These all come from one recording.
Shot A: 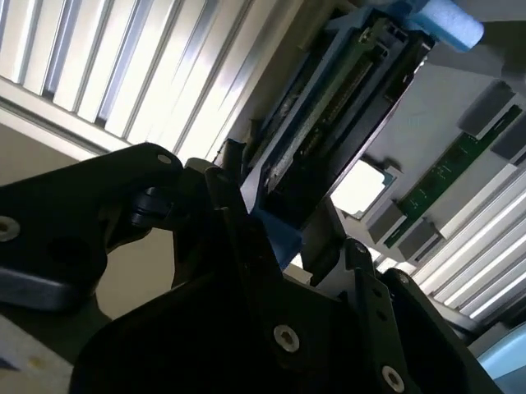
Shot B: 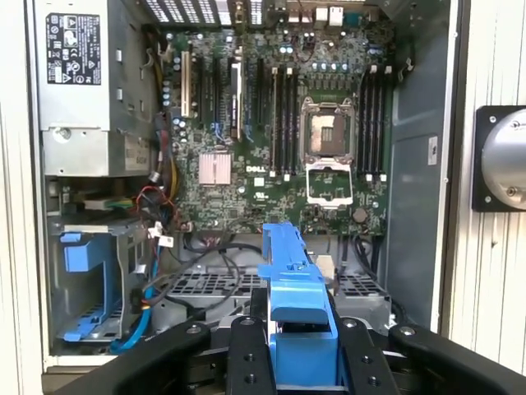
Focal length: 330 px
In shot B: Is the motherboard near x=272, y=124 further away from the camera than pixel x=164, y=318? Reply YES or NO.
YES.
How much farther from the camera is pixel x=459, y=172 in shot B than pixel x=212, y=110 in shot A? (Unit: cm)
7.8
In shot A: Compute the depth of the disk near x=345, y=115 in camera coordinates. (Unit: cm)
9.6
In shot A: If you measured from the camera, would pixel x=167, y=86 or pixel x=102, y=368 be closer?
pixel x=102, y=368
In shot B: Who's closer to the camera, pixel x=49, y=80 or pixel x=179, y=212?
pixel x=49, y=80
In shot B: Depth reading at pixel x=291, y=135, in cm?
46.7
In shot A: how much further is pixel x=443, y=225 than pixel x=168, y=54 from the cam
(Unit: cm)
5.3
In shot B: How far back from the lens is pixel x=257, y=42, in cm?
45.5
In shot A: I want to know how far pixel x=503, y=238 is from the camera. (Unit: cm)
29.8
